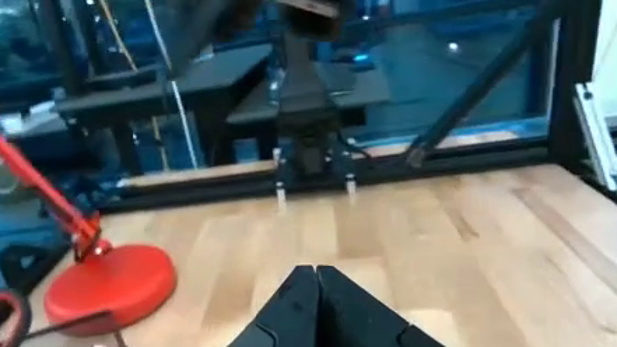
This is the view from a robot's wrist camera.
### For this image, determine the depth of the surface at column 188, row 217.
It's roughly 26.8 inches from the lens.

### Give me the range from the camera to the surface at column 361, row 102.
Around 38.5 inches.

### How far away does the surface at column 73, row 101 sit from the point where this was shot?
Its depth is about 42.0 inches.

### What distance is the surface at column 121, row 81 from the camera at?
Roughly 43.2 inches from the viewpoint.

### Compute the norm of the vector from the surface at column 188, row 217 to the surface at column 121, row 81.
Close to 22.9 inches.

